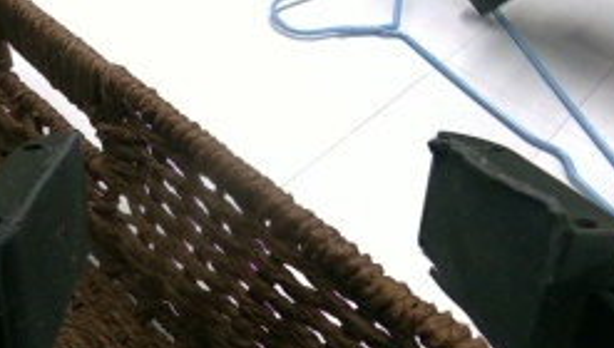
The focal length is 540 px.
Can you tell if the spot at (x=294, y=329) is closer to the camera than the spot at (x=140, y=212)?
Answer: Yes.
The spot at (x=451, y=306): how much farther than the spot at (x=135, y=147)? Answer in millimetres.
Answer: 92 mm.
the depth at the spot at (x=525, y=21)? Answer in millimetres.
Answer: 489 mm.
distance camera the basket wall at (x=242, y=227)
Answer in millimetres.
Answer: 163 mm.
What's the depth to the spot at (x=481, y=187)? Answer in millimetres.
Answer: 102 mm.
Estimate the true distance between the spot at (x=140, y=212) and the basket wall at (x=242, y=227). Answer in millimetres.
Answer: 58 mm.
